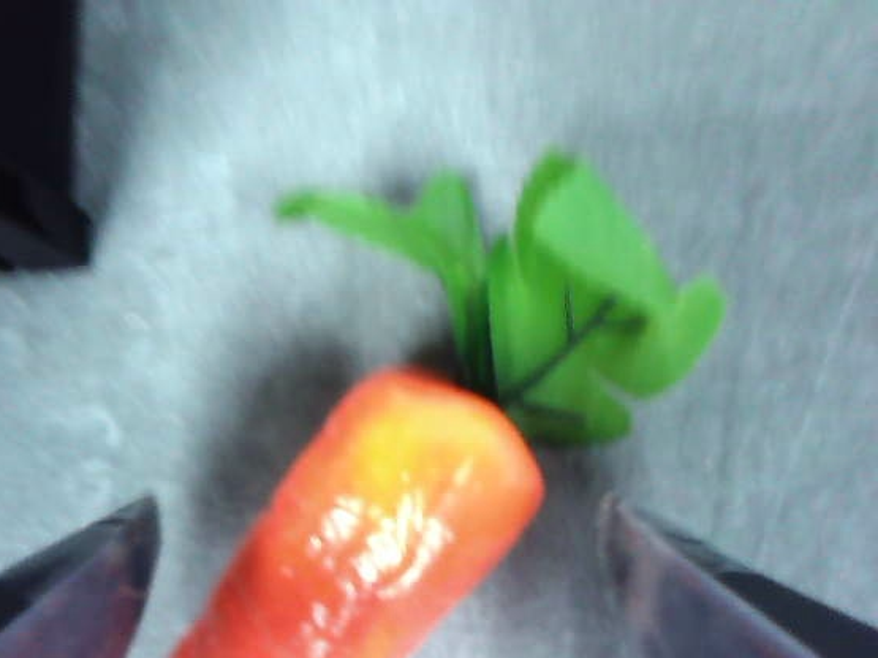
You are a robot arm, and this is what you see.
State the lateral offset of the carrot at (342, 579) with respect to the gripper tips.

left by 0.7 cm

